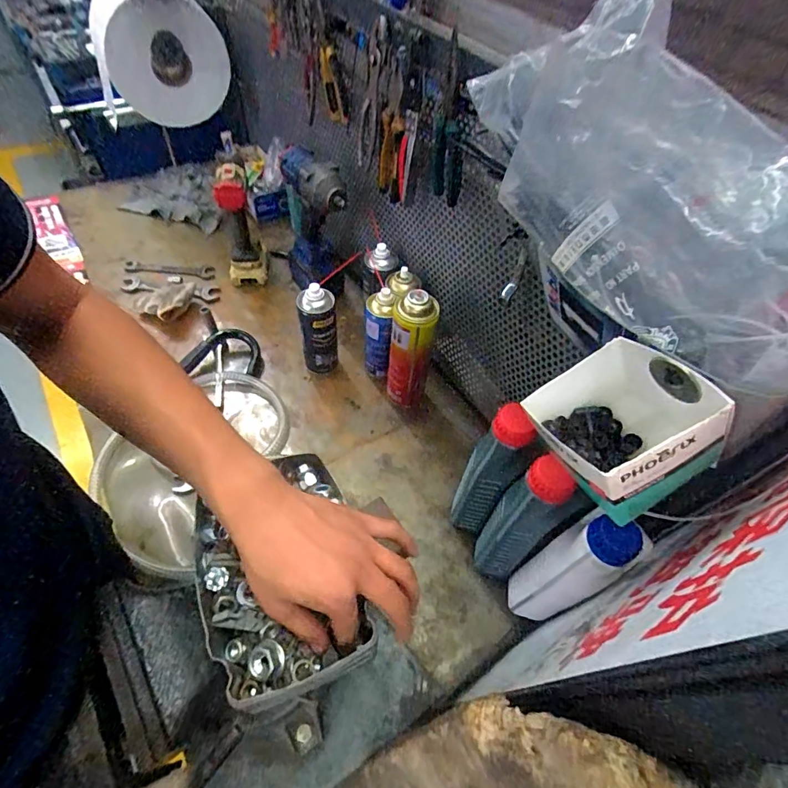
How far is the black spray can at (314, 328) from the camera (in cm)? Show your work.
Edges: (314, 282), (320, 373)
Actual span ≈ 16.3 cm
Span in pixels = √((320 − 314)² + (373 − 282)²) = 91 px
Focal length ≈ 440 px
Depth = focal length × actual span ÷ span in pixels = 440 × 16.3 ÷ 91 = 78.8 cm
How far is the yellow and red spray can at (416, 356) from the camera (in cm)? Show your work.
Edges: (421, 289), (397, 406)
Actual span ≈ 20.0 cm
Span in pixels = √((421 − 397)² + (406 − 289)²) = 119 px
Depth = focal length × actual span ÷ span in pixels = 440 × 20.0 ÷ 119 = 73.9 cm
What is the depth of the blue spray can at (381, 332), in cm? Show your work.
Edges: (383, 287), (373, 378)
Actual span ≈ 16.4 cm
Span in pixels = √((383 − 373)² + (378 − 287)²) = 92 px
Depth = focal length × actual span ÷ span in pixels = 440 × 16.4 ÷ 92 = 78.4 cm
